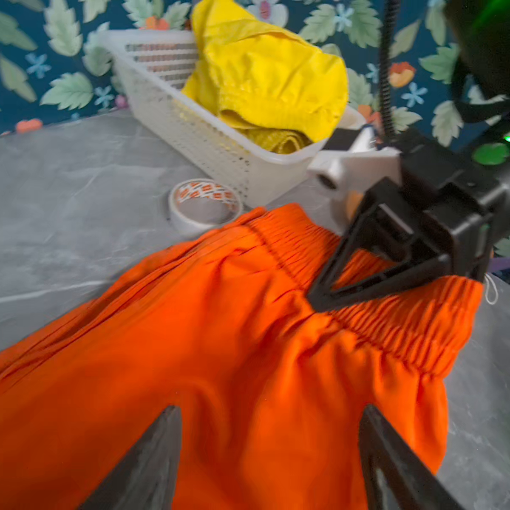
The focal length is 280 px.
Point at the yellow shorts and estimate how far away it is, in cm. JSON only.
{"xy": [268, 84], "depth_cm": 42.9}
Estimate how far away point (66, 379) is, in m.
0.181
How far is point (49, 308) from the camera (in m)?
0.249
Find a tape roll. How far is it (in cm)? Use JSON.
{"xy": [205, 205], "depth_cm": 38.7}
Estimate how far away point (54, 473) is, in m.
0.162
